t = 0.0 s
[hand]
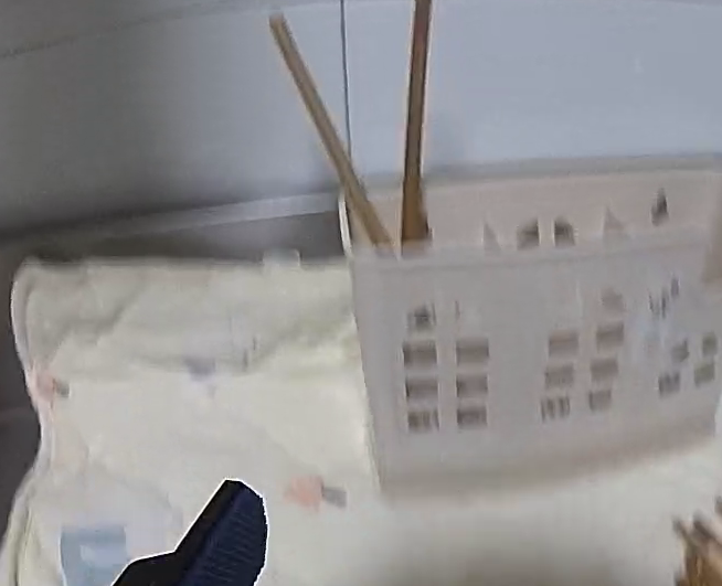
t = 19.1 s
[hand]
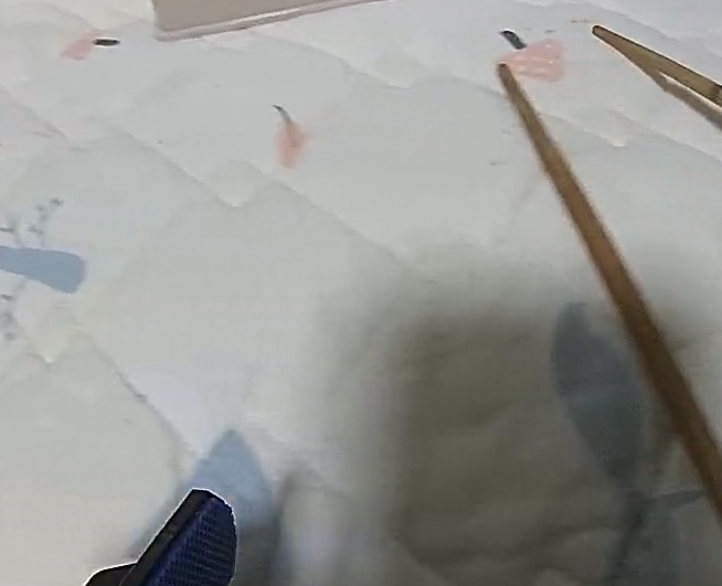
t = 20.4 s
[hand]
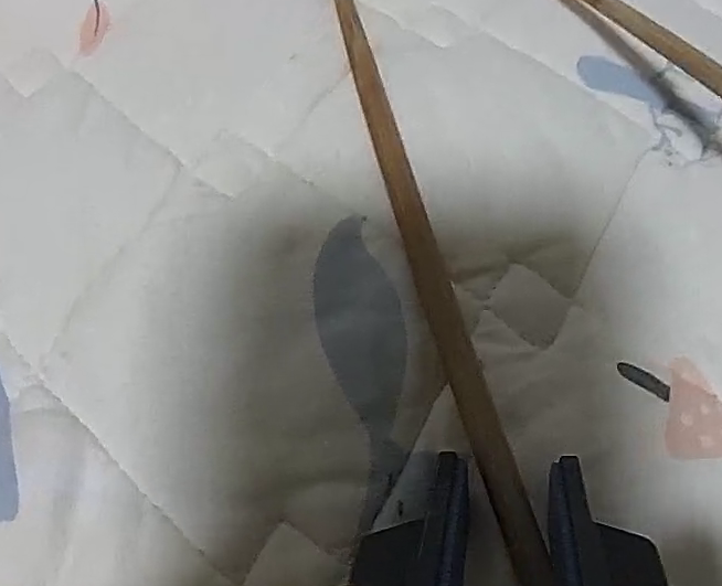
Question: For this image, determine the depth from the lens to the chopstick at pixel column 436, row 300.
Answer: 6 inches.

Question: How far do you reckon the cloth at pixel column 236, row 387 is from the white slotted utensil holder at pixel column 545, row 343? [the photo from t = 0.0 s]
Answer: About 7 inches apart.

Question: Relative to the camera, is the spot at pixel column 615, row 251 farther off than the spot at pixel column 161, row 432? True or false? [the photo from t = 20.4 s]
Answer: true

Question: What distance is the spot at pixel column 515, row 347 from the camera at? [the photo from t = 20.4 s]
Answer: Somewhere near 5 inches.

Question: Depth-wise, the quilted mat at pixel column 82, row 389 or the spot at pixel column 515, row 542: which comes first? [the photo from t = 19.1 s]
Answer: The spot at pixel column 515, row 542 is the nearer one.

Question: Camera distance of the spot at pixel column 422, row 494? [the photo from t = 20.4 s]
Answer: 5 inches.

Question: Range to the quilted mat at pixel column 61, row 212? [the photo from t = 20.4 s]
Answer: Looks like 6 inches.

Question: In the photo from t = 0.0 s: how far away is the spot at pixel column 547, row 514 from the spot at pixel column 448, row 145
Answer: Around 8 inches, point to point.

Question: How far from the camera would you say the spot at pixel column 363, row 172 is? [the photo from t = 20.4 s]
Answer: 6 inches or so.

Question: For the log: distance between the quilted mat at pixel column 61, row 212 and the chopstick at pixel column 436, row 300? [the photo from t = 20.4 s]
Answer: Best guess: 4 inches.

